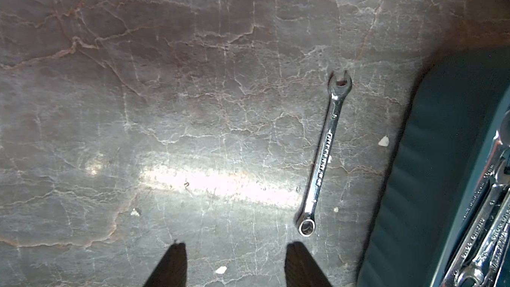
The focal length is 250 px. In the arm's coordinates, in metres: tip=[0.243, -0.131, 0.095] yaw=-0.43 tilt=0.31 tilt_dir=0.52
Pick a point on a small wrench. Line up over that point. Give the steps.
Small wrench: pixel (508, 134)
Going straight down, the gripper lands at: (214, 159)
Gap right in the image ≈ 0.247 m
Gap up in the image ≈ 0.006 m
Image right, in the arm's axes = (cos(yaw), sin(yaw)) = (cos(-0.43), sin(-0.43)) = (0.909, -0.417)
Image up, in the arm's axes = (-sin(yaw), cos(yaw)) = (0.417, 0.909)
Move = gap right · image right + gap up · image up = 0.247 · (0.909, -0.417) + 0.006 · (0.417, 0.909) = (0.227, -0.098) m
Goal = tip + move = (0.243, -0.131) + (0.227, -0.098) = (0.470, -0.229) m
Length of the move = √(0.227² + (-0.098)²) = 0.247 m
Lined up to begin with (within 0.02 m)? 0.247 ≥ 0.02, so no
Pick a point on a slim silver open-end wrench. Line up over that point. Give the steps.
Slim silver open-end wrench: pixel (503, 179)
Going straight down, the gripper lands at: (214, 159)
Gap right in the image ≈ 0.253 m
Gap up in the image ≈ -0.034 m
Image right, in the arm's axes = (cos(yaw), sin(yaw)) = (cos(-0.43), sin(-0.43)) = (0.909, -0.417)
Image up, in the arm's axes = (-sin(yaw), cos(yaw)) = (0.417, 0.909)
Move = gap right · image right + gap up · image up = 0.253 · (0.909, -0.417) + (-0.034) · (0.417, 0.909) = (0.216, -0.136) m
Goal = tip + move = (0.243, -0.131) + (0.216, -0.136) = (0.459, -0.267) m
Length of the move = √(0.216² + (-0.136)²) = 0.255 m
Lined up to begin with (within 0.02 m)? 0.255 ≥ 0.02, so no
